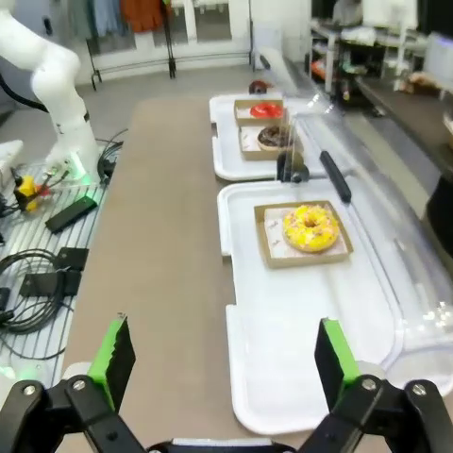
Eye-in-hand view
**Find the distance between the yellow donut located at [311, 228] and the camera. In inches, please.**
21.5

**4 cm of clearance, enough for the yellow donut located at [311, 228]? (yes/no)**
No.

